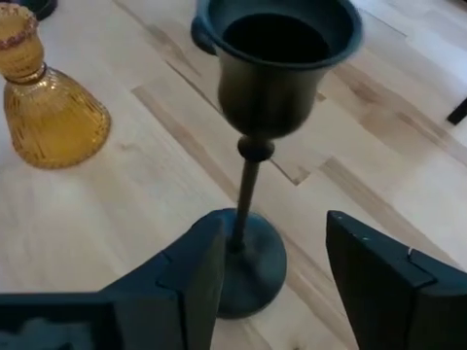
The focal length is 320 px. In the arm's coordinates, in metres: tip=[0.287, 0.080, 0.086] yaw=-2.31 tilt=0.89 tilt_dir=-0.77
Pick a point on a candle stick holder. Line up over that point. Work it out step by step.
Candle stick holder: pixel (278, 42)
Going straight down, the gripper lands at: (263, 283)
Gap right in the picture ≈ -0.006 m (measured parallel to the ground, though from here the point appears right of the landing spot)
Gap up in the picture ≈ 0.026 m
Picture right, in the arm's axes = (cos(yaw), sin(yaw)) = (cos(-2.31), sin(-2.31)) = (-0.674, -0.739)
Picture up, in the arm's axes = (-sin(yaw), cos(yaw)) = (0.739, -0.674)
Move = gap right * picture right + gap up * picture up = -0.006 * (-0.674, -0.739) + 0.026 * (0.739, -0.674) = (0.023, -0.013) m
Goal = tip + move = (0.287, 0.080) + (0.023, -0.013) = (0.310, 0.067) m
Distance to move = sqrt(0.023^2 + (-0.013)^2) = 0.026 m
Lined up before moving (within 0.02 m)? 0.026 >= 0.02, so no
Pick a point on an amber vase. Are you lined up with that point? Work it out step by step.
Amber vase: pixel (57, 118)
Going straight down, the gripper lands at: (263, 283)
Gap right in the picture ≈ -0.136 m
Gap up in the picture ≈ 0.099 m
Picture right, in the arm's axes = (cos(yaw), sin(yaw)) = (cos(-2.31), sin(-2.31)) = (-0.674, -0.739)
Picture up, in the arm's axes = (-sin(yaw), cos(yaw)) = (0.739, -0.674)
Move = gap right * picture right + gap up * picture up = -0.136 * (-0.674, -0.739) + 0.099 * (0.739, -0.674) = (0.165, 0.034) m
Goal = tip + move = (0.287, 0.080) + (0.165, 0.034) = (0.452, 0.114) m
Distance to move = sqrt(0.165^2 + 0.034^2) = 0.168 m
Lined up (within 0.02 m)? 0.168 >= 0.02, so no
